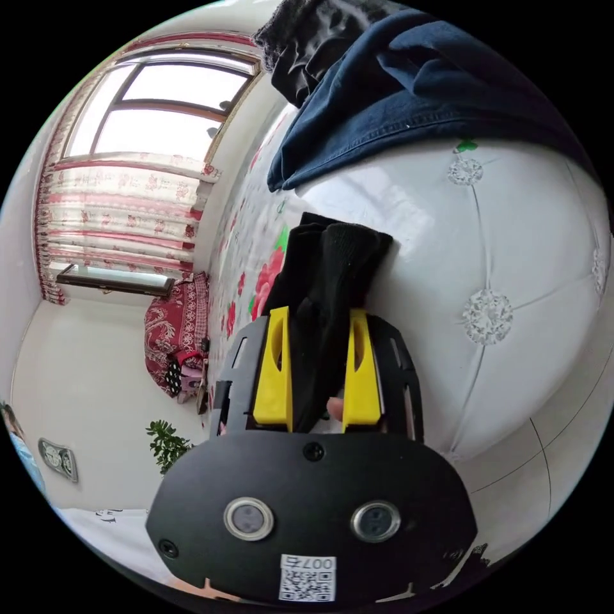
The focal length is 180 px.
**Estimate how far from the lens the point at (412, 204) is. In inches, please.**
6.0 inches

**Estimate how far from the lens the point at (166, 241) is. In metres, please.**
1.638 metres

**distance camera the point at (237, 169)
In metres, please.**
1.540 metres

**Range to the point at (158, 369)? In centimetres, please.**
145.9 centimetres

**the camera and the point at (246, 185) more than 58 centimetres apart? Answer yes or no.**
yes

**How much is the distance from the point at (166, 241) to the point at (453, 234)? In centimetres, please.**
249.9 centimetres

